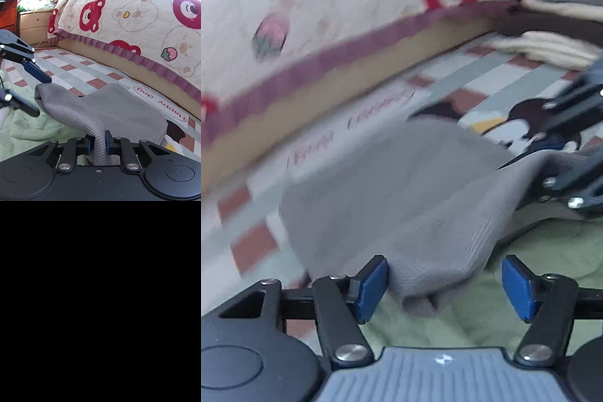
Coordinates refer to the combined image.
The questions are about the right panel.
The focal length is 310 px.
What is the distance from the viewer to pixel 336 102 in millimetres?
597

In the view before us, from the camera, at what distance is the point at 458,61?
0.65 meters

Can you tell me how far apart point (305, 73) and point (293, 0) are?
0.457 ft

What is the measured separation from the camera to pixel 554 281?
0.09 metres

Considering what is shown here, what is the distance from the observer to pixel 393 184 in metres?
0.40

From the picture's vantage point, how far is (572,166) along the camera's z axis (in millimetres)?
185

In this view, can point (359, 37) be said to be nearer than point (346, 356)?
No

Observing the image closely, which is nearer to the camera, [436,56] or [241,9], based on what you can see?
[241,9]

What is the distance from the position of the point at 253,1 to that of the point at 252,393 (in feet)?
1.82

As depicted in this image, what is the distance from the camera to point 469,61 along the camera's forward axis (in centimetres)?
64.3

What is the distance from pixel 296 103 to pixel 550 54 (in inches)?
19.64

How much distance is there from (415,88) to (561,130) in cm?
43.8

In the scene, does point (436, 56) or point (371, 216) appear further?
point (436, 56)

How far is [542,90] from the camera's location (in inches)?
19.54

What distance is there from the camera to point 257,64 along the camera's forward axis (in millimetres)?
464

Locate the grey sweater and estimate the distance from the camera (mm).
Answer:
(404, 189), 382 mm

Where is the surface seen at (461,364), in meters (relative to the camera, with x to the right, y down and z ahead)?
(0.012, 0.035, 0.060)

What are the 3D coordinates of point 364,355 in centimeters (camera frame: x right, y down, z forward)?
(-0.9, 3.4, 6.4)
